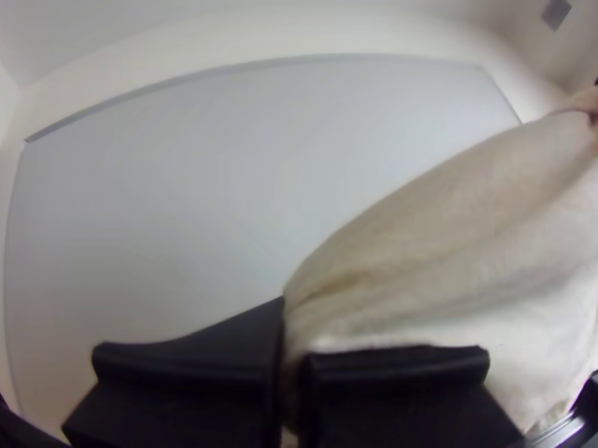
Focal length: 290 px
1. What's the distance between the spot at pixel [323, 85] and the spot at pixel [136, 184] (cm)? Return JSON.
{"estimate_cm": 59.0}
2. How far from the camera would you say the spot at pixel [136, 184] is (cm)? Return JSON.
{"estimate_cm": 63.2}
3. Please verify whether the lens is less than 200 centimeters from the spot at pixel [306, 142]. Return JSON.
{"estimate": true}
4. Tell me the distance between the camera and the spot at pixel [56, 115]. I need it in cm. Return JSON.
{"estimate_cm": 70.7}
5. Judging from the image, how far is the spot at pixel [306, 142] from the spot at pixel [251, 205] (cm)? Return JSON.
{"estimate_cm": 21.5}
